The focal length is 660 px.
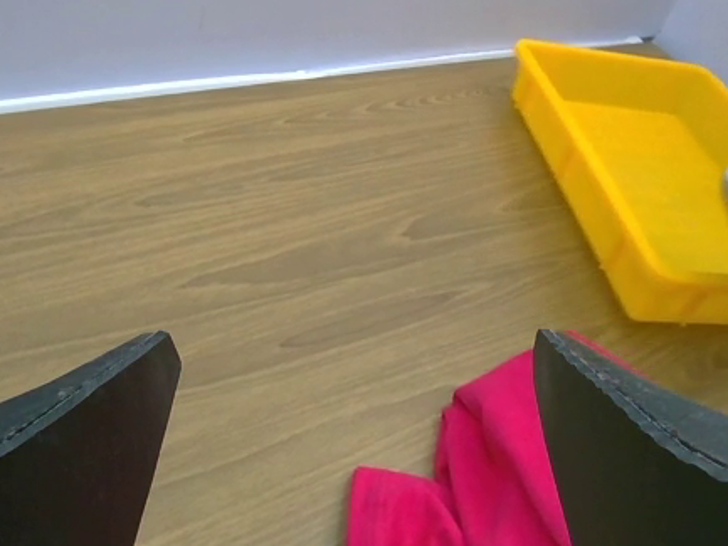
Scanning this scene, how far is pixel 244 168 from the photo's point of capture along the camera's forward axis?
22.78 inches

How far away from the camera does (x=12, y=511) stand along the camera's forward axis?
85 millimetres

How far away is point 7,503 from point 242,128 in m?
0.56

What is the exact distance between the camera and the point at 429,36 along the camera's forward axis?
0.75 metres

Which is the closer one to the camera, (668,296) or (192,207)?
(668,296)

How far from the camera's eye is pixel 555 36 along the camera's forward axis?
850 millimetres

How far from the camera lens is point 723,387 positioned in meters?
0.51

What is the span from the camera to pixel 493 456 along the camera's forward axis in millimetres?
375

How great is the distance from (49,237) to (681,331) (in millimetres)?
509

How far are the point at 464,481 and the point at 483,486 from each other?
0.02 meters

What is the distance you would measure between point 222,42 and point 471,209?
290 millimetres

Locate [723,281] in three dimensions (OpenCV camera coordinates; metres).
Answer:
(0.273, 0.006, 0.489)

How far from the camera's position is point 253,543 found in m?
0.37

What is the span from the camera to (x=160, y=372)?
14.0 centimetres

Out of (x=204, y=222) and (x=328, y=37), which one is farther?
(x=328, y=37)

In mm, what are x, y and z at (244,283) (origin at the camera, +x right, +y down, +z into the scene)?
(-89, 8, 494)

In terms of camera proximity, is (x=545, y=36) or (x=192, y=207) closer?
(x=192, y=207)

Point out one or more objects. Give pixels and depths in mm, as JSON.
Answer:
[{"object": "tray", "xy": [644, 160], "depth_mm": 708}]
